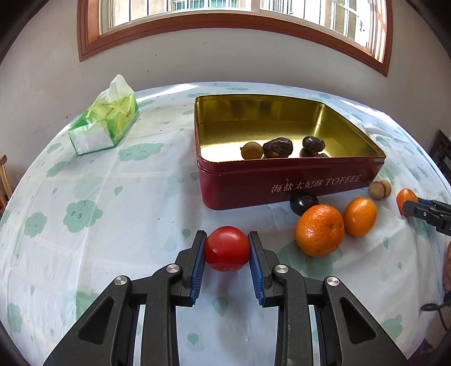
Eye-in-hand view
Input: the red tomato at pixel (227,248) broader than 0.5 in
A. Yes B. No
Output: A.
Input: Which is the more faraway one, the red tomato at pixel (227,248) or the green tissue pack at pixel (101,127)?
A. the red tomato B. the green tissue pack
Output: B.
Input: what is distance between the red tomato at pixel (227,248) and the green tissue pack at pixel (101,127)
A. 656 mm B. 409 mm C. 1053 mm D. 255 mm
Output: D.
